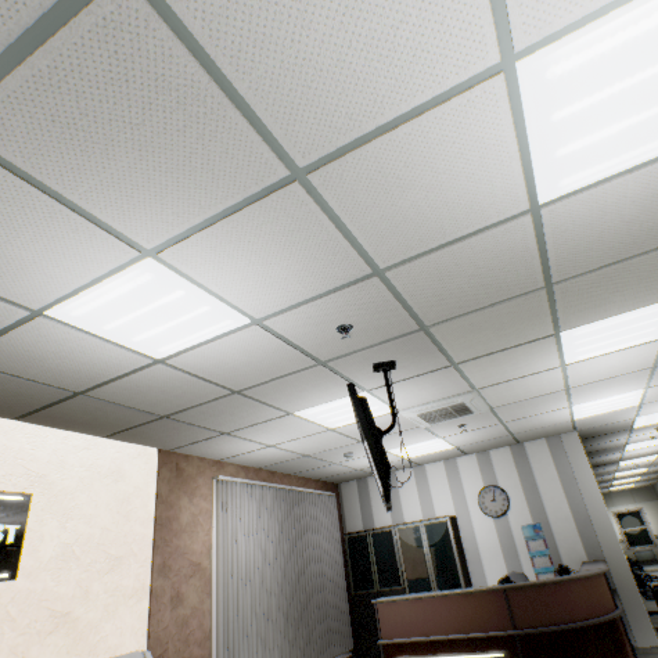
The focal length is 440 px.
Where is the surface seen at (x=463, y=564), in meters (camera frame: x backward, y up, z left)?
(-7.93, -4.25, -2.43)

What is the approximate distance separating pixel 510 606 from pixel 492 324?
3.33 metres

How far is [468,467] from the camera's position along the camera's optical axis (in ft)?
28.9

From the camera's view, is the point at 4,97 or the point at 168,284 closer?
the point at 4,97

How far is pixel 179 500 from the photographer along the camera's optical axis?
594 cm

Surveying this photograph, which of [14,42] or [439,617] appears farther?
[439,617]

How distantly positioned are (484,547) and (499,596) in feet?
11.5

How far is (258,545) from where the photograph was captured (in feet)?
22.5

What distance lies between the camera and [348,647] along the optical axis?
7.99 meters

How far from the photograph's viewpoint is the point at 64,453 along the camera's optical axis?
479cm

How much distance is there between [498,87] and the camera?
1874 millimetres

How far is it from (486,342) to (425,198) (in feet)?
7.14

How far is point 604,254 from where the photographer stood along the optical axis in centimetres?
308

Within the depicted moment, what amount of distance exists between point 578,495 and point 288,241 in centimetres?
776

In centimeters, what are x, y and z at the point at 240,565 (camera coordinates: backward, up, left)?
(-634, -339, 126)

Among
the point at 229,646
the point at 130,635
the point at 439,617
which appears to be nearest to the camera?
the point at 130,635

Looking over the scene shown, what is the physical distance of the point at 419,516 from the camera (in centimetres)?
891

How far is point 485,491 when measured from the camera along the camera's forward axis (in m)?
8.44

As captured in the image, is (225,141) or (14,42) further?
(225,141)

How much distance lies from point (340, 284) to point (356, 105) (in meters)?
1.32

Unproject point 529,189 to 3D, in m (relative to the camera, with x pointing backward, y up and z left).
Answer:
(-2.45, 0.77, -1.11)

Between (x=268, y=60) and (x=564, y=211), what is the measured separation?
1913 mm

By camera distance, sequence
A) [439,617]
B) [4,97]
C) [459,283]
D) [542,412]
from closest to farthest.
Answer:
[4,97] < [459,283] < [439,617] < [542,412]
